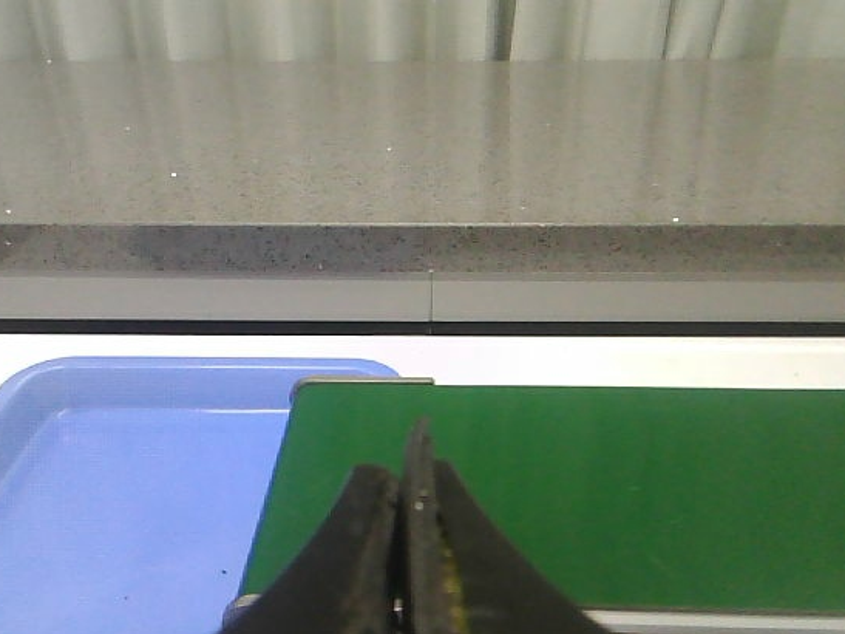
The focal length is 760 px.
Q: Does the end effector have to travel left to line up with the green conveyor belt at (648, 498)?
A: no
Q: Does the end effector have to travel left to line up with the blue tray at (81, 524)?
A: yes
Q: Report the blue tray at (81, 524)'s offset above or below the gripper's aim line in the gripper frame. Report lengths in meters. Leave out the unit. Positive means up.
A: -0.169
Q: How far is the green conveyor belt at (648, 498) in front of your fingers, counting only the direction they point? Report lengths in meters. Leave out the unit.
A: 0.196
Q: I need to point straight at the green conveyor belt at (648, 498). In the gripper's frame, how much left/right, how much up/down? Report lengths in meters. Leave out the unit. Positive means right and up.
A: [0.114, -0.114]
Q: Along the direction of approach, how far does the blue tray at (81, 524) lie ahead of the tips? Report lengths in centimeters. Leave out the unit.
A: 26.2
